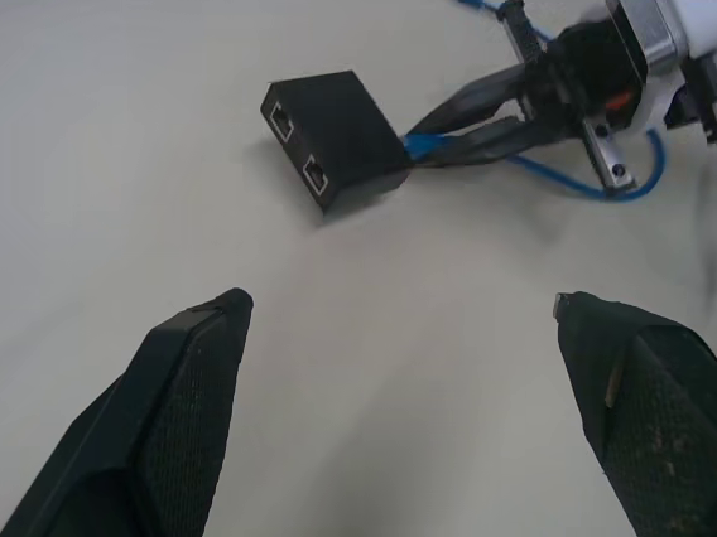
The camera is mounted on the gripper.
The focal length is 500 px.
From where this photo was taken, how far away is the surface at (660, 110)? 217 millimetres
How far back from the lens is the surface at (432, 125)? 242 millimetres
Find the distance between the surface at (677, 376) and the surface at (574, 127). 182 millimetres
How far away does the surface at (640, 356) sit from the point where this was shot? 70 millimetres
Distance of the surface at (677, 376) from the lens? 64 millimetres
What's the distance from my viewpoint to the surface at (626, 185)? 215 millimetres
